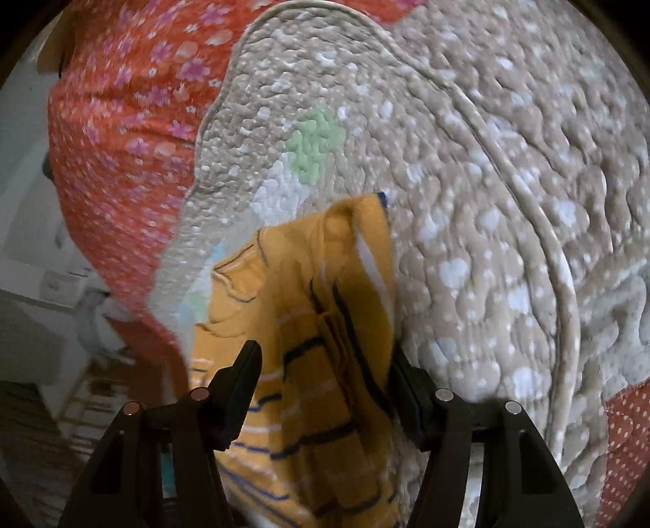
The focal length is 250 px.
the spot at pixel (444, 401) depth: 7 cm
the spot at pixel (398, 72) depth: 12 cm
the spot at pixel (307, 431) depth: 10 cm
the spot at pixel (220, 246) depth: 38 cm
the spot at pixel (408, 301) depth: 11 cm
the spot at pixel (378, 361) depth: 9 cm
